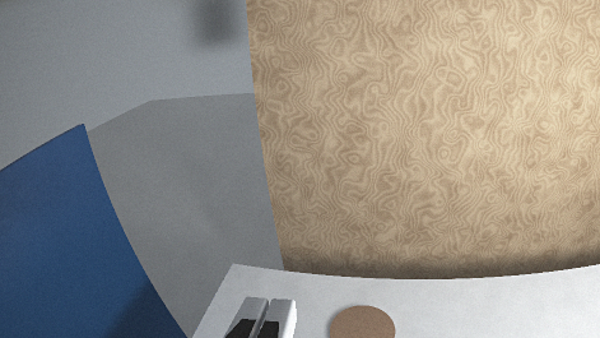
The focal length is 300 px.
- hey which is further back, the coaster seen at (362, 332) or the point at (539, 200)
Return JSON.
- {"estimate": "point at (539, 200)"}
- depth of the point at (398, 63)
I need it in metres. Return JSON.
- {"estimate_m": 0.516}
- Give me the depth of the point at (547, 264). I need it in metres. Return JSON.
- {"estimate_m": 0.633}
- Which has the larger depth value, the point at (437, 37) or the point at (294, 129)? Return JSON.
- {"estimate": "point at (294, 129)"}
